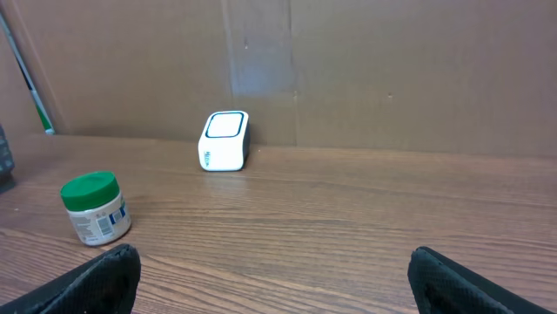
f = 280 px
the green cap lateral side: Left
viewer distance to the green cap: 14 in
